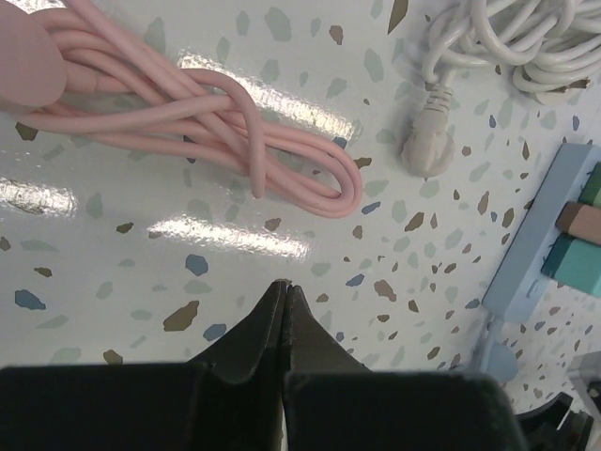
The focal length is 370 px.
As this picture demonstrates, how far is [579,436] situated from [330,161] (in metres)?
0.29

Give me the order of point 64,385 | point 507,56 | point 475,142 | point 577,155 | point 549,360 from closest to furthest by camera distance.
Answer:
point 64,385
point 507,56
point 475,142
point 577,155
point 549,360

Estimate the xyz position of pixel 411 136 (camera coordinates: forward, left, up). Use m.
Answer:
(0.237, -0.068, 0.060)

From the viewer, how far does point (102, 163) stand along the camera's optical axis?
7.23 inches

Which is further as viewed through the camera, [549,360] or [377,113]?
[549,360]

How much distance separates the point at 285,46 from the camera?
202mm

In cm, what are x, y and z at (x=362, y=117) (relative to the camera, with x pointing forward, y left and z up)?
(23.7, -3.6, 7.2)

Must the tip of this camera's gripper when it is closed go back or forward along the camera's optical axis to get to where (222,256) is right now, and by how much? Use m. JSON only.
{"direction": "forward", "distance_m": 0.079}

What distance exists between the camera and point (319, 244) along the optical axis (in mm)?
255

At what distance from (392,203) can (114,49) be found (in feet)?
0.64

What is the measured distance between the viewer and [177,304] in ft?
0.74

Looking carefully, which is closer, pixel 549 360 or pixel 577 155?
pixel 577 155

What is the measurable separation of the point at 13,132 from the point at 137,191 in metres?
0.06

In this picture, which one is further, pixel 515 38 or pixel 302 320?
pixel 515 38

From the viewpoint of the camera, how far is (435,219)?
294 millimetres

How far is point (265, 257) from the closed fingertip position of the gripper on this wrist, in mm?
94

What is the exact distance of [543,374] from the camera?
467 mm

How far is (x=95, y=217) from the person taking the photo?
19.0 cm

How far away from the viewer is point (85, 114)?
0.17 meters

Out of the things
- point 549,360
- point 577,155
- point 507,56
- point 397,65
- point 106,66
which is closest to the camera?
point 106,66

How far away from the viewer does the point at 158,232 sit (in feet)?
0.68

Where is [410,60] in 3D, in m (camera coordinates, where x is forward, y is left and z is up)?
(0.238, -0.068, 0.110)

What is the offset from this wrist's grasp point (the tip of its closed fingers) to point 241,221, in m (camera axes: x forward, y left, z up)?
(0.077, 0.032, 0.029)

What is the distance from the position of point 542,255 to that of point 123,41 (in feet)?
1.17

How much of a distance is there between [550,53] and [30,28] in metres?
0.30

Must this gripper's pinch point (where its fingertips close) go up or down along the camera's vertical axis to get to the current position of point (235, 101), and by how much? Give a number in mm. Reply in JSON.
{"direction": "up", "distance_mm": 84}

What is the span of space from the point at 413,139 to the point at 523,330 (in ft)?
0.99
